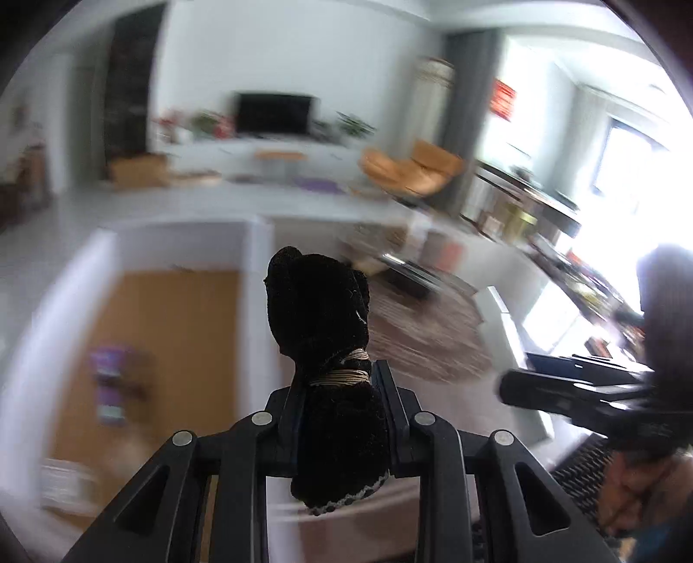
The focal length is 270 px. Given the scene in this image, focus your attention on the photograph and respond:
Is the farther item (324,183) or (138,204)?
(324,183)

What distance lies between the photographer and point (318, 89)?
218.1 centimetres

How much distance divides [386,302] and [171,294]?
1.206ft

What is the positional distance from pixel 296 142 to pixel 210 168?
3.104 feet

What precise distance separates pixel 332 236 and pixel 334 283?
52.3 centimetres

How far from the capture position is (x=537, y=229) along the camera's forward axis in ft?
7.181

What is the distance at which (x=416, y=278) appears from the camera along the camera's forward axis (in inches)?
18.77

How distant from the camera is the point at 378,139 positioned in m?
2.661

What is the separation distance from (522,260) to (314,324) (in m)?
0.942

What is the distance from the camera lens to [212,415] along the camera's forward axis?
0.250 meters

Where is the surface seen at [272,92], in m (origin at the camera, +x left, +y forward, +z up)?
(0.714, 2.094, 2.122)

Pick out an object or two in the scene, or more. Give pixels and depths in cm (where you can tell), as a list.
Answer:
- dark television (274, 114): 224.4 cm
- tan cord (347, 373)
- rolled black cloth (329, 347): 9.7 cm
- orange chair (412, 169): 205.2 cm

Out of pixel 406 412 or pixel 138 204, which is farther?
pixel 138 204

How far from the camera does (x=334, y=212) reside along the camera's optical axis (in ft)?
6.846

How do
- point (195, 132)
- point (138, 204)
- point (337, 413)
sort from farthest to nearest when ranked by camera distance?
point (195, 132) > point (138, 204) > point (337, 413)

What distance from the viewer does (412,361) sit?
1.193ft

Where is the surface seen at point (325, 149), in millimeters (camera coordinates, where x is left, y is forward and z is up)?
(166, 2466, 1537)

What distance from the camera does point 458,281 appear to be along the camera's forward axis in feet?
1.853
